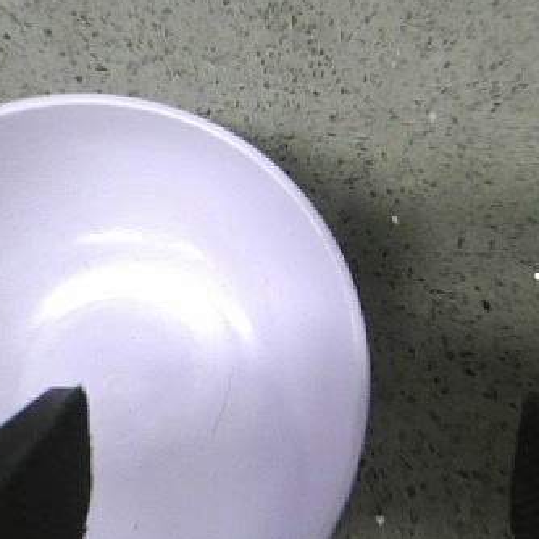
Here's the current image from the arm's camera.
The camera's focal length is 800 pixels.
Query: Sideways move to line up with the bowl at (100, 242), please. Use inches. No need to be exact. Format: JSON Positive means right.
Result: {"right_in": -2}
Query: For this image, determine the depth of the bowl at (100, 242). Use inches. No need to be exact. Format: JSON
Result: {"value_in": 9}
